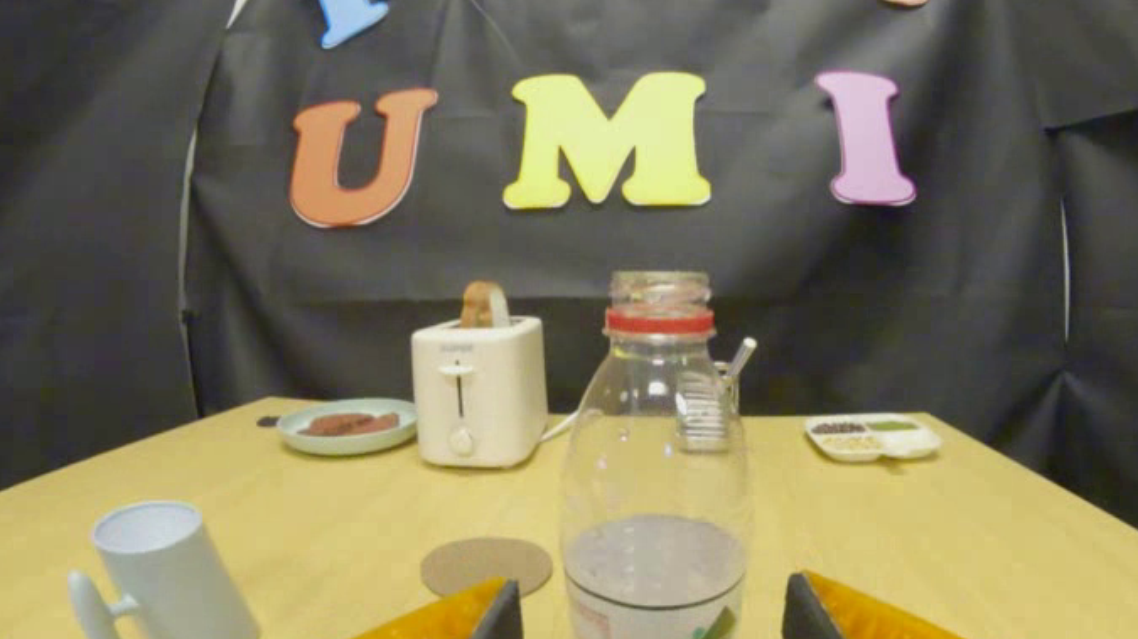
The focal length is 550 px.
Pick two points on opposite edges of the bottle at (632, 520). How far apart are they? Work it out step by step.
True size ~ 6.0 cm
Endpoints: (562, 520), (749, 520)
Apparent size = 749 - 562 = 187 px
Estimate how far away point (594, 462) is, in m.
0.17
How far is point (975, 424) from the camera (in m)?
0.88
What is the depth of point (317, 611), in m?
0.30
